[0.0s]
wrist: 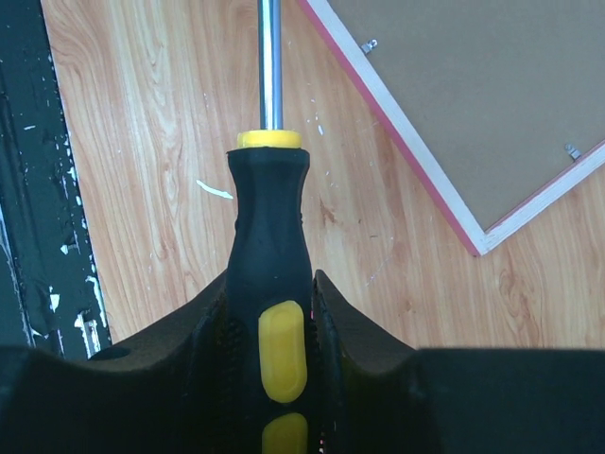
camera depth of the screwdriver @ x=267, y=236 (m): 0.100
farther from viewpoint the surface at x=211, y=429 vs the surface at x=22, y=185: surface at x=22, y=185
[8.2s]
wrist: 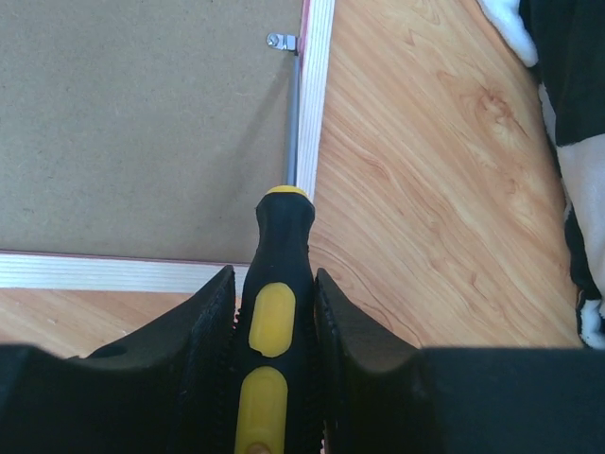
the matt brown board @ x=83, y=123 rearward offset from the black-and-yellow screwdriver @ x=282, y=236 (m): 0.041
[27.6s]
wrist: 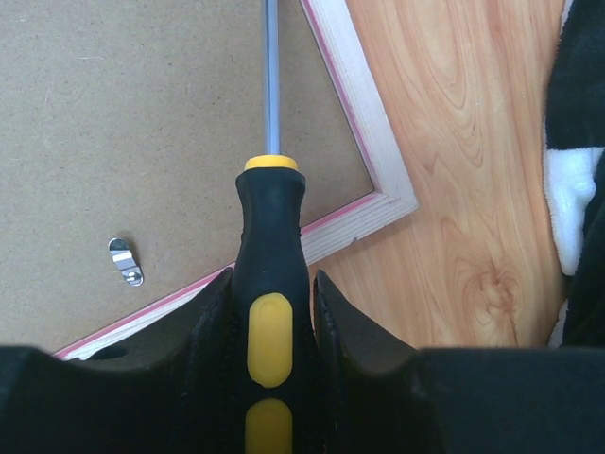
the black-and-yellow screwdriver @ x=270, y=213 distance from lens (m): 0.124
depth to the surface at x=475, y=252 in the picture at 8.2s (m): 0.296
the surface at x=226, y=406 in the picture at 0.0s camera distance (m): 0.098
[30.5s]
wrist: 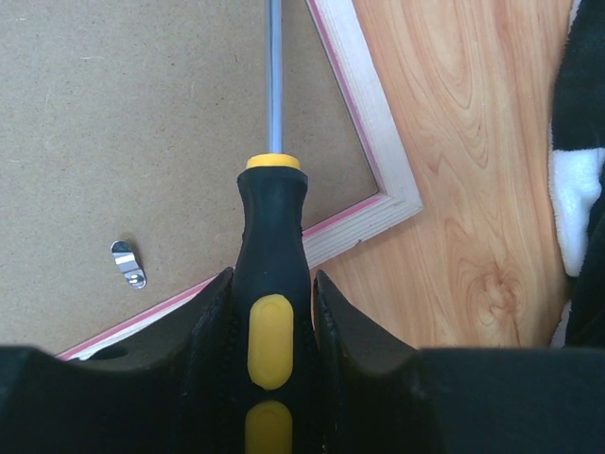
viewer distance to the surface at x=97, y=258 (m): 0.165
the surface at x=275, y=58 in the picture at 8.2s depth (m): 0.213
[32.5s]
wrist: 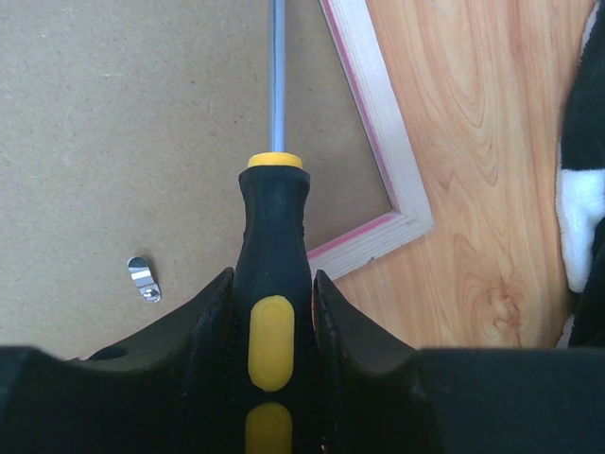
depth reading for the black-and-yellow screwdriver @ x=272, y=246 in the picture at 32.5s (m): 0.113
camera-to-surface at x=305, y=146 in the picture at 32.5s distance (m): 0.174
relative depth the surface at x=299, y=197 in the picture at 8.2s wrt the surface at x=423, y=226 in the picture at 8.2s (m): -0.126
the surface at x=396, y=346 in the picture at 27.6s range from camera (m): 0.082
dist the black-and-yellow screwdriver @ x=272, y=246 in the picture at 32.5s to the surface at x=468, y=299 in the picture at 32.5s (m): 0.156
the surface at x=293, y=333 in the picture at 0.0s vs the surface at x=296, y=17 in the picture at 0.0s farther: surface at x=296, y=17 in the picture at 0.0s
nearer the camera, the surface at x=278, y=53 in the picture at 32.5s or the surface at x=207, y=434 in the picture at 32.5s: surface at x=207, y=434 in the picture at 32.5s
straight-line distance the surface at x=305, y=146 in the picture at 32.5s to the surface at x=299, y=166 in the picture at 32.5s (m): 0.056
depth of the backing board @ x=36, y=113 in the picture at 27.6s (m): 0.150
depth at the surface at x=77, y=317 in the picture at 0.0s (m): 0.337
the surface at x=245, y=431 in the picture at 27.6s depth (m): 0.096
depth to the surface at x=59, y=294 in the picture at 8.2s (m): 0.182
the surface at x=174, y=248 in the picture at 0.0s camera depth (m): 0.346
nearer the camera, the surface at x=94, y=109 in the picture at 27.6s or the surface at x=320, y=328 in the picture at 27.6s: surface at x=320, y=328 in the picture at 27.6s
